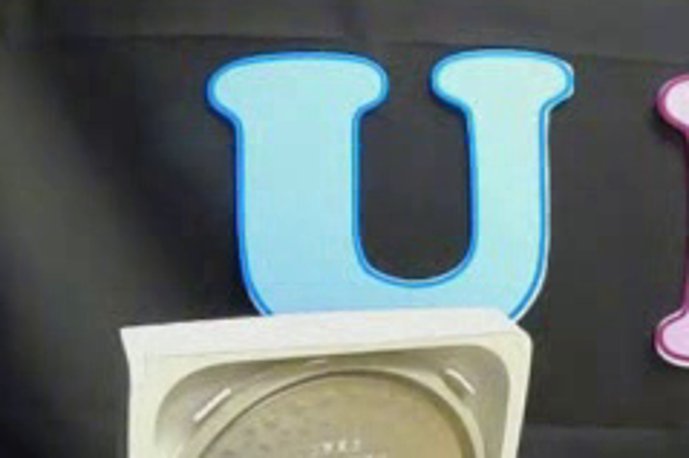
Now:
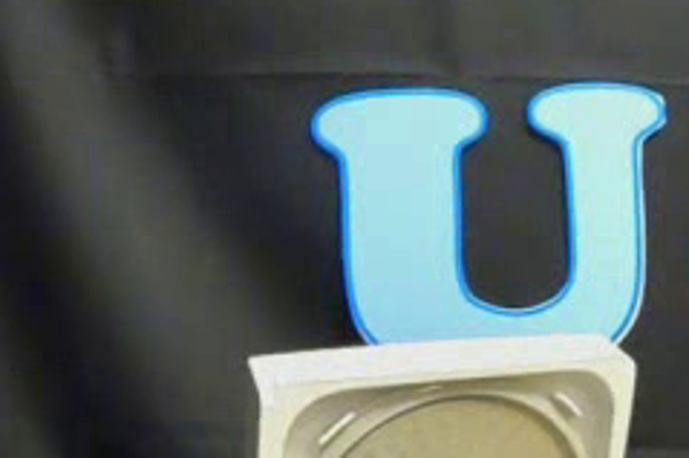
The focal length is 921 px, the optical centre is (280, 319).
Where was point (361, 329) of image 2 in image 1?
[254, 300]
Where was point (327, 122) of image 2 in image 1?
[224, 86]
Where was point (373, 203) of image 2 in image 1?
[269, 170]
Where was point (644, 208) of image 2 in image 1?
[549, 180]
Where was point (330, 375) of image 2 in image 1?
[207, 348]
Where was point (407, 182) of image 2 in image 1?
[305, 149]
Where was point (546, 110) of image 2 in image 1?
[450, 78]
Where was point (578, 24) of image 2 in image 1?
out of view
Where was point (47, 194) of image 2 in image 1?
out of view
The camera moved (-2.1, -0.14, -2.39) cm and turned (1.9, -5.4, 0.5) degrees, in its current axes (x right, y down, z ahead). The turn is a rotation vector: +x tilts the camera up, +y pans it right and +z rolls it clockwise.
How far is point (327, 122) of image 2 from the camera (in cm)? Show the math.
In image 1: (224, 86)
Lens distortion: too large to triangulate
Depth by eye ≈ 85.4 cm
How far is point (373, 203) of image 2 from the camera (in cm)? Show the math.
In image 1: (269, 170)
Lens distortion: too large to triangulate
Depth by eye ≈ 85.3 cm
